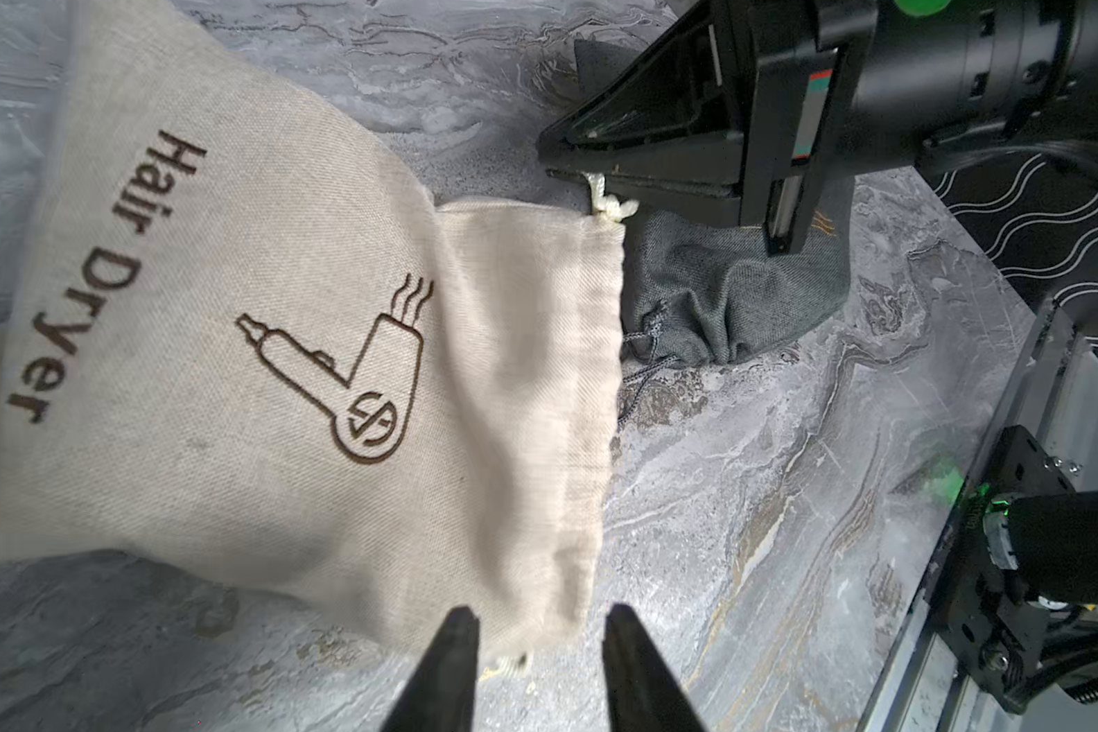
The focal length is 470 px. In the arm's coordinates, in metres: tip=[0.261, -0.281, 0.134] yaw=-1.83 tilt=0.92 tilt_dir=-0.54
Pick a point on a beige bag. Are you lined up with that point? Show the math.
Beige bag: at (294, 393)
Spot straight below the gripper: (448, 610)
Gap right in the picture: about -0.064 m
Gap up in the picture: about 0.063 m
Picture right, in the arm's axes = (cos(yaw), sin(yaw)) = (cos(-1.83), sin(-1.83)) = (-0.256, -0.967)
Picture up, in the arm's axes = (-sin(yaw), cos(yaw)) = (0.967, -0.256)
Move = gap right * picture right + gap up * picture up = -0.064 * (-0.256, -0.967) + 0.063 * (0.967, -0.256) = (0.077, 0.046) m
New position = tip + move = (0.261, -0.281) + (0.077, 0.046) = (0.338, -0.235) m
Distance to move = sqrt(0.077^2 + 0.046^2) = 0.090 m
Lined up (within 0.02 m)? 0.090 >= 0.02, so no
